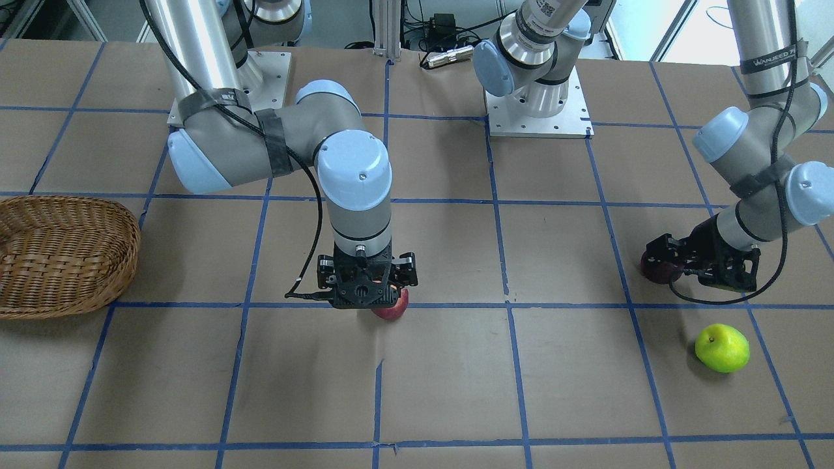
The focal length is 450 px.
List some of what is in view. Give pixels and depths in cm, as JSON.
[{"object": "aluminium frame post", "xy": [386, 14], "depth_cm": 109.0}]
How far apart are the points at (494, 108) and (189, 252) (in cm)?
75.1
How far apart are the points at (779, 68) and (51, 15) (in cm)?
312.0
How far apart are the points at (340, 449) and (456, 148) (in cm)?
66.8
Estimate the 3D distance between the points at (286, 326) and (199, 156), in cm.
41.2
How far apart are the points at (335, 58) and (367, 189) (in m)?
0.83
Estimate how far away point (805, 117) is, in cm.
65.3
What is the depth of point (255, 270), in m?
0.88
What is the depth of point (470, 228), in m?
0.95
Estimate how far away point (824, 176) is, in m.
0.58
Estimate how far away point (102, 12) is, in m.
2.48
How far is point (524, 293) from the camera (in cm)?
87.7
